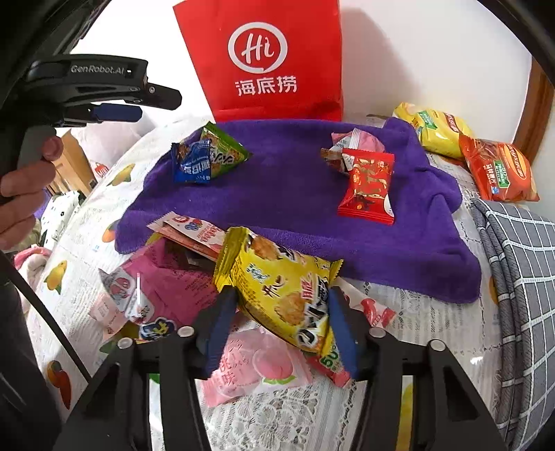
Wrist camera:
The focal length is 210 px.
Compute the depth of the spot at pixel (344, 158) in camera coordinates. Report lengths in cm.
20 centimetres.
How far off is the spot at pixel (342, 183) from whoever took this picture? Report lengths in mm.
227 millimetres.
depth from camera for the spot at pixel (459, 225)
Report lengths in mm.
180 millimetres.
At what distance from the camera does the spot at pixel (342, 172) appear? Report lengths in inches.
9 inches.
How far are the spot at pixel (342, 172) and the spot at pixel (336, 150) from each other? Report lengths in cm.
3 centimetres.
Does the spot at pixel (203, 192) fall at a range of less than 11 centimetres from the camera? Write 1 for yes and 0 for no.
0
